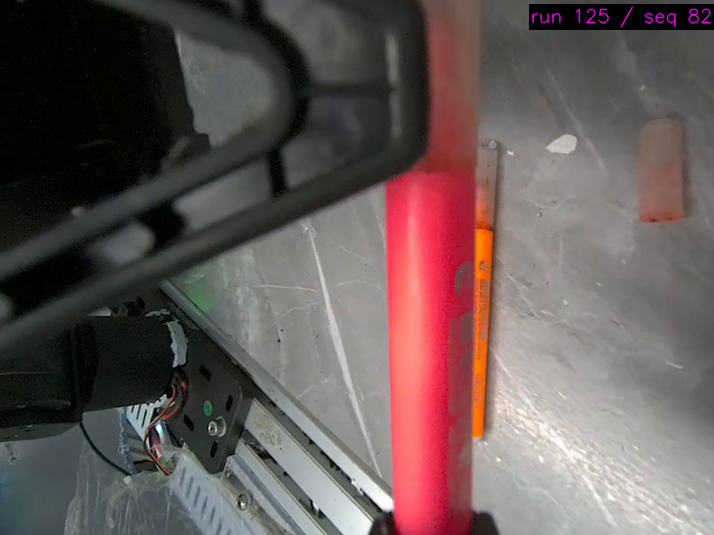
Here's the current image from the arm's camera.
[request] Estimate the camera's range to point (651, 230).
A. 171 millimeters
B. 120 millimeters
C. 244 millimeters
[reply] A
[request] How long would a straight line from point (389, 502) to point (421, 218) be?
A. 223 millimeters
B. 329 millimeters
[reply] A
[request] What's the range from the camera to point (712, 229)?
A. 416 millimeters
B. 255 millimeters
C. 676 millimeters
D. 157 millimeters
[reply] D
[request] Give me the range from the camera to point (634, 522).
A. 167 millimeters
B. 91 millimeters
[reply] A
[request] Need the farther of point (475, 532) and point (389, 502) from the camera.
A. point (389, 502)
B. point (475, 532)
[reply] A
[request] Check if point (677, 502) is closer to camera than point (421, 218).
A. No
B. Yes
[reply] A
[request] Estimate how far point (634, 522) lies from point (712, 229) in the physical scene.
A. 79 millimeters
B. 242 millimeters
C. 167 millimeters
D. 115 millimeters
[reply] D
